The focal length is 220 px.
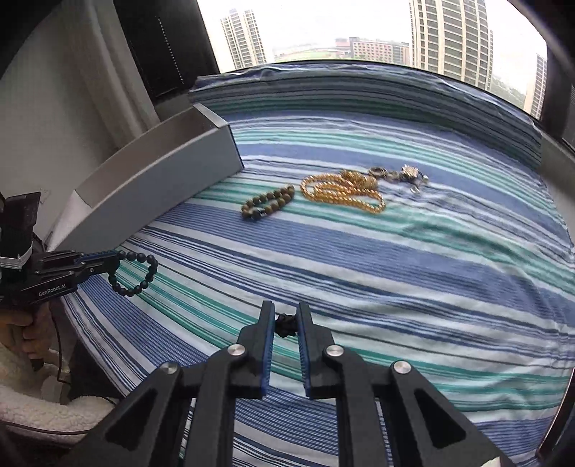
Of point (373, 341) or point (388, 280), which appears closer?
point (373, 341)

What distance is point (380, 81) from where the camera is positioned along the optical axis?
399 millimetres

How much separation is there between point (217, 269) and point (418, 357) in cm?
25.6

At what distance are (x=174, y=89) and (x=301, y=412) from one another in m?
1.201

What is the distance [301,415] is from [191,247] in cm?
26.2

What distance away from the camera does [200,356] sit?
209mm

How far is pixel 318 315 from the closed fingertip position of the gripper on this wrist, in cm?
10.1

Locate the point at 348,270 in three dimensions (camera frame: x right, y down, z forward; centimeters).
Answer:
(7.1, 2.7, 24.0)

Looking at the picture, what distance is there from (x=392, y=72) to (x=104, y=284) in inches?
31.31

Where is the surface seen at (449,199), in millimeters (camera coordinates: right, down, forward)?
(258, -75, 269)

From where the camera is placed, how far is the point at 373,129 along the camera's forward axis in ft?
1.364

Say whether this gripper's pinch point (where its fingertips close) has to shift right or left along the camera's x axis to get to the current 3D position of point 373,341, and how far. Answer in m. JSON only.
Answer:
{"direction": "right", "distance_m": 0.086}

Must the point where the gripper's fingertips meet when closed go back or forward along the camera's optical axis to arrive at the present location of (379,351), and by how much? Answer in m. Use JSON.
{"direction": "forward", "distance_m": 0.054}

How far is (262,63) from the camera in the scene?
590mm

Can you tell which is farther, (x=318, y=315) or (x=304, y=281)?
(x=304, y=281)

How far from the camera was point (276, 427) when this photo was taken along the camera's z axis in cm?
15.6

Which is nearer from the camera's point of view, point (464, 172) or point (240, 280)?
point (240, 280)

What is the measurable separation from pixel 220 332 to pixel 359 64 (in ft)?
2.227

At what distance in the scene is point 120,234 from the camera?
1.104ft

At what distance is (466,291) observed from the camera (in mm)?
191

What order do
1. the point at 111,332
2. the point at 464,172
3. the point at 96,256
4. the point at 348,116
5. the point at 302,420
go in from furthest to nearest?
the point at 348,116 → the point at 464,172 → the point at 111,332 → the point at 96,256 → the point at 302,420

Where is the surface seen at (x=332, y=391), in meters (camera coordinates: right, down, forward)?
(0.016, 0.050, 0.063)

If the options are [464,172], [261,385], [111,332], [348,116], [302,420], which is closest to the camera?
[261,385]

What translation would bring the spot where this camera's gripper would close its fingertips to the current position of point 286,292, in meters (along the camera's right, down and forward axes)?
(0.000, 0.013, 0.111)

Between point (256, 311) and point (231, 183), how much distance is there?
0.243 metres

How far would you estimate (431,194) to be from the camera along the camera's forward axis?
0.282 m

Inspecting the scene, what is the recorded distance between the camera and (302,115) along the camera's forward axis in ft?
1.666
